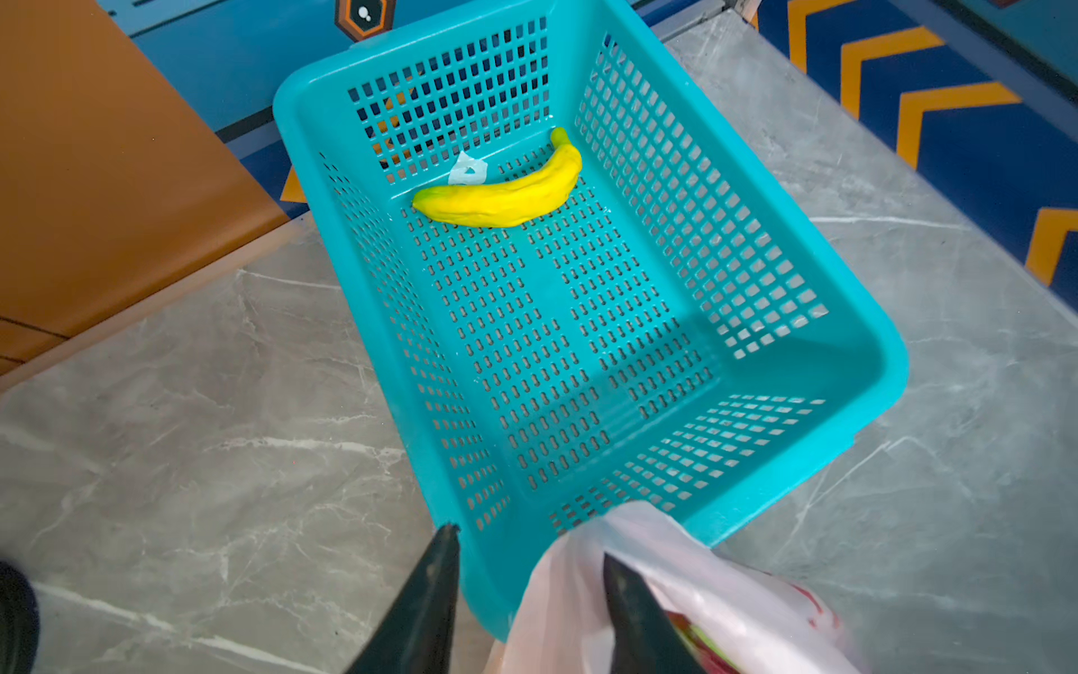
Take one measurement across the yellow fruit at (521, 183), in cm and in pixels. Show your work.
True size: about 13.3 cm
Edges: (441, 221), (580, 157)
Size in the image = sqrt((580 - 441)^2 + (221 - 157)^2) = 153 px
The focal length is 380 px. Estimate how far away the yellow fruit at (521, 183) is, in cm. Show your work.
Depth = focal length * true size / size in the image = 380 * 13.3 / 153 = 33.0 cm
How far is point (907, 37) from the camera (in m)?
0.39
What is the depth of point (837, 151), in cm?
38.2
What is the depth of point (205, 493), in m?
0.27
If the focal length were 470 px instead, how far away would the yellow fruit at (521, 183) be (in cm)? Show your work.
Depth = focal length * true size / size in the image = 470 * 13.3 / 153 = 40.9 cm
